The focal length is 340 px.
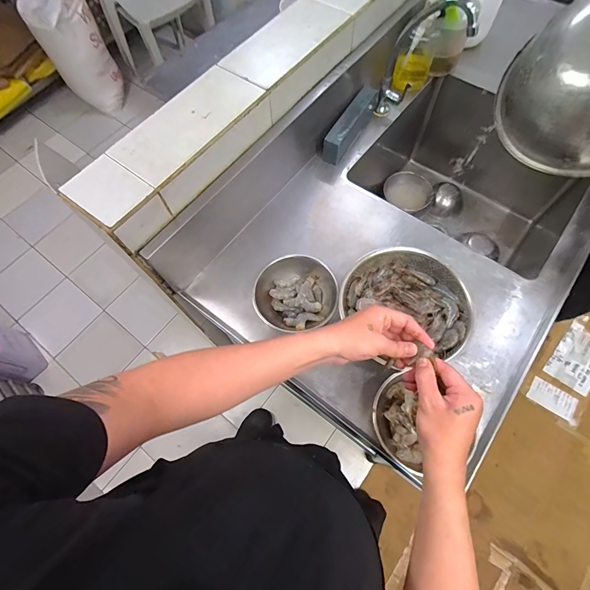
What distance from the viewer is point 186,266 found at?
76.8cm

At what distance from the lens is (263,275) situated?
727 mm

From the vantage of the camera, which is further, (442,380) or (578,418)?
(578,418)

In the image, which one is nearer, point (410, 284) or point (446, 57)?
point (410, 284)

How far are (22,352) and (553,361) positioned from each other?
251.7cm

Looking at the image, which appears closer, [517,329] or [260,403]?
[517,329]

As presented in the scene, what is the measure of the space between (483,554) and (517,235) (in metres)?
1.192

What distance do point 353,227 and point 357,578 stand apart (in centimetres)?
68.8

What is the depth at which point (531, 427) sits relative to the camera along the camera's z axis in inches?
56.88

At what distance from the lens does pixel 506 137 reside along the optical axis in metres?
0.813

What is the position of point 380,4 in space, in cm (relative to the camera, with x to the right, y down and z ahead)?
(20.8, -70.6, 83.3)

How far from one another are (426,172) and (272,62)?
87.2cm

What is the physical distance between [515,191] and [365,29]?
0.908 metres

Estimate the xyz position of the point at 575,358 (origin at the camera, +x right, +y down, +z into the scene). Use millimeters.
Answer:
(1296, 291, 1584)

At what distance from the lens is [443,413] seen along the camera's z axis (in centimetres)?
41.3

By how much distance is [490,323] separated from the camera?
755mm

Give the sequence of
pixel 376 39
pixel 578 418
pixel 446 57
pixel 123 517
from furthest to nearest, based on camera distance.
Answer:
pixel 578 418 > pixel 446 57 > pixel 376 39 > pixel 123 517

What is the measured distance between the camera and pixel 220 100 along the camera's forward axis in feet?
2.195

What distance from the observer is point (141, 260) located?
670 mm

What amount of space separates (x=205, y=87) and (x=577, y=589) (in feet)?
6.423

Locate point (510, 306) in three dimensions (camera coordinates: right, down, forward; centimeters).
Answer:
(47.4, 2.6, 75.6)

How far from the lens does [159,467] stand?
15.88 inches

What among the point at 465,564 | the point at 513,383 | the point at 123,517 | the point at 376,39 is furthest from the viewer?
the point at 376,39
